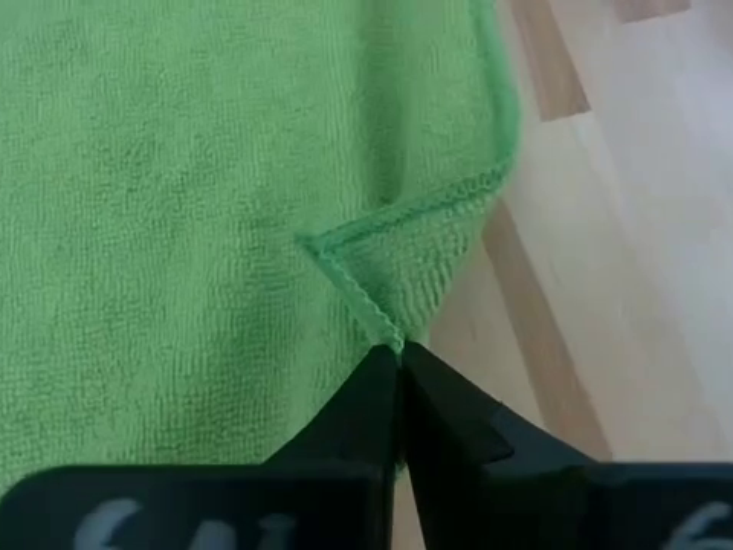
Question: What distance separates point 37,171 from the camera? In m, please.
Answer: about 0.142 m

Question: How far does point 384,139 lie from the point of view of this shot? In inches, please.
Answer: about 5.6 in

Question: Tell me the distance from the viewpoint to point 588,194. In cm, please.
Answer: about 14.2 cm

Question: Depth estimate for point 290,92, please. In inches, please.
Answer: about 5.8 in

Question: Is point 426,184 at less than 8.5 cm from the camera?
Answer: no

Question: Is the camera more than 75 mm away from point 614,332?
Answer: yes

